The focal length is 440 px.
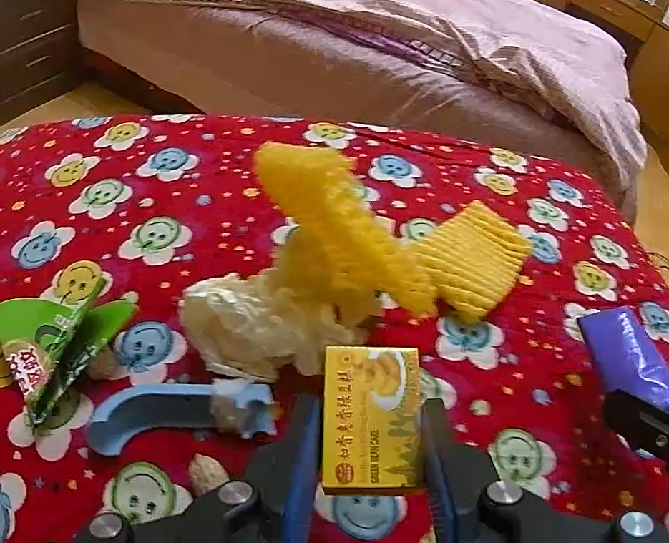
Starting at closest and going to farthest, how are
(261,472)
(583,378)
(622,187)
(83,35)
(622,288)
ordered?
(261,472) < (583,378) < (622,288) < (622,187) < (83,35)

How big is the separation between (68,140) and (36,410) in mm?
231

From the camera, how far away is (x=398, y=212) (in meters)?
0.278

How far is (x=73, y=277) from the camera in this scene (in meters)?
0.204

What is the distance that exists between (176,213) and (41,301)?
0.323 ft

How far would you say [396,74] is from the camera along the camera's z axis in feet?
2.724

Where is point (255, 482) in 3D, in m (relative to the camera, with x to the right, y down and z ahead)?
(-0.016, 0.041, 0.079)

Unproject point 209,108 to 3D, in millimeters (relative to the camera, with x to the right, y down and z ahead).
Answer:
(-356, -457, 1144)

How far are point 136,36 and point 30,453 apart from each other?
1.403 meters

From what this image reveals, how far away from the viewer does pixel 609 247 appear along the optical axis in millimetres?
301

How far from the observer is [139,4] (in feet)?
3.530

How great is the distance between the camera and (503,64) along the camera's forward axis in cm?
73.8

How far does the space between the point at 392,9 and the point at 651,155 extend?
2201 mm

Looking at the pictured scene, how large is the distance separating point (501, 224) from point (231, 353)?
184 mm

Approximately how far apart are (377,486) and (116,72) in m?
1.661

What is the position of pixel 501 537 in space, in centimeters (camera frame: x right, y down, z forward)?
(2.9, 4.8, 6.4)

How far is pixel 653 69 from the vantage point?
206.2cm

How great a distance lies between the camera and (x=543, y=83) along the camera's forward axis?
704 millimetres

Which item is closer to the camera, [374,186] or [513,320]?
[513,320]

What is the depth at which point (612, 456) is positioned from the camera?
0.176 meters

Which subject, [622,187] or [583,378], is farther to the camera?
[622,187]

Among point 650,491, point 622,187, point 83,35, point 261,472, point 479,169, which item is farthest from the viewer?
point 83,35

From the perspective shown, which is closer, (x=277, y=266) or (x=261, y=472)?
(x=261, y=472)
